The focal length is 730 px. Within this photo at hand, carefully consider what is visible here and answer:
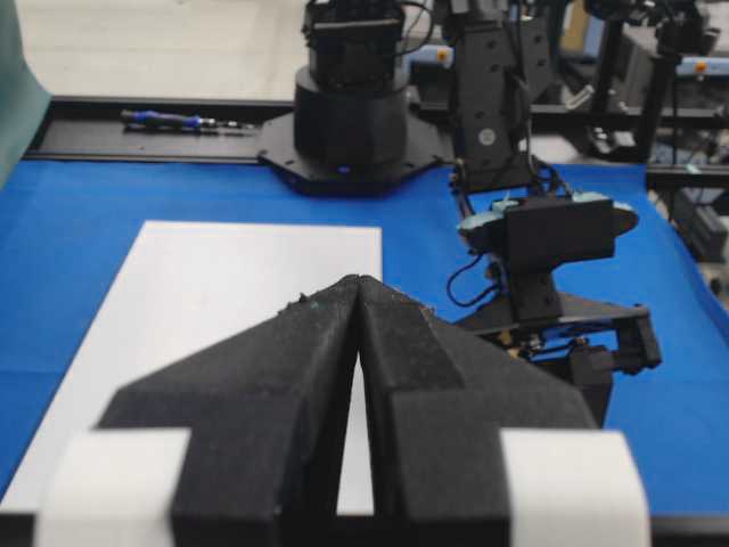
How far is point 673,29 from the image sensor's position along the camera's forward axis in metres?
0.813

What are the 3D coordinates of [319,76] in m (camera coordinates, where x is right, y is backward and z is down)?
(-0.033, -0.741, -0.196)

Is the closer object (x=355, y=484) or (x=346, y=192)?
(x=355, y=484)

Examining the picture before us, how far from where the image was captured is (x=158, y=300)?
1.915 feet

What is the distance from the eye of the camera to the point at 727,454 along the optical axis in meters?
0.088

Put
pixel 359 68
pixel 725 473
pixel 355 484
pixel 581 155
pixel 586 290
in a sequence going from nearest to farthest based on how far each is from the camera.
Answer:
1. pixel 725 473
2. pixel 355 484
3. pixel 586 290
4. pixel 359 68
5. pixel 581 155

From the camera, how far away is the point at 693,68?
2.739 meters

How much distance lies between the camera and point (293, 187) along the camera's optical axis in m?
0.766

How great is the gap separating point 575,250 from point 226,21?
139.37 inches

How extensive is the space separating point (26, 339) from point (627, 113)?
2.504 ft

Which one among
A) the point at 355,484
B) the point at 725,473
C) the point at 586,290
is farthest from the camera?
the point at 586,290

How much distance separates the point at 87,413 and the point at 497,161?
17.34 inches

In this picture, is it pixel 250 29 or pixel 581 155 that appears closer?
pixel 581 155

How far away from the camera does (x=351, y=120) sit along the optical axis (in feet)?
2.450

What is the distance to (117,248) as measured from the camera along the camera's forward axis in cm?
65.6

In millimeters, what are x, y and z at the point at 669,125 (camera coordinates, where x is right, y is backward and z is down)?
(404, -920, -182)

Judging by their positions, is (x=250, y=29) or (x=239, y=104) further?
(x=250, y=29)

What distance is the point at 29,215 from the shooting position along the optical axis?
70.0 cm

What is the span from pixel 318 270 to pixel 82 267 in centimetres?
20.6

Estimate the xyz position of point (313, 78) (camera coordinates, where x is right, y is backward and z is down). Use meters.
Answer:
(-0.039, -0.754, -0.199)

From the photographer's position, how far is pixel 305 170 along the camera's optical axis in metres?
0.763

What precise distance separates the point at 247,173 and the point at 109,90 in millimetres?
2294

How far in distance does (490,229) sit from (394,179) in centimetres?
35.5
